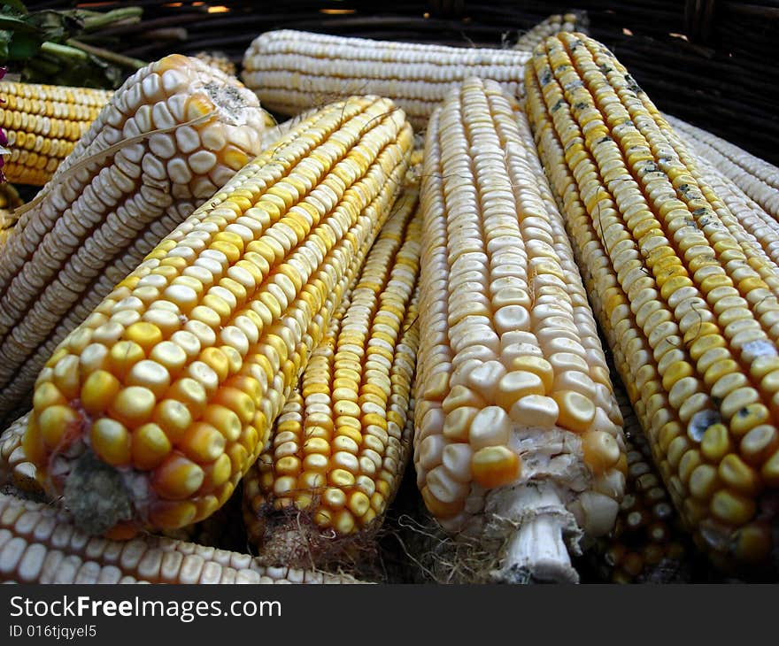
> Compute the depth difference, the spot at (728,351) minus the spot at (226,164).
I'd say -8.1 cm.
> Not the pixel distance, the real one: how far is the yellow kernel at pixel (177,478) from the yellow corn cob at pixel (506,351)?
Best guess: 8.8 cm.
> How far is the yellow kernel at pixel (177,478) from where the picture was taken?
Around 26.7 cm.
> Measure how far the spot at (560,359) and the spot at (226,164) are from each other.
13.4 cm
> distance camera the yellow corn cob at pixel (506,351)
Close to 29.5 cm.
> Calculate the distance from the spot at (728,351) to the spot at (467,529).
Around 7.9 cm, point to point.
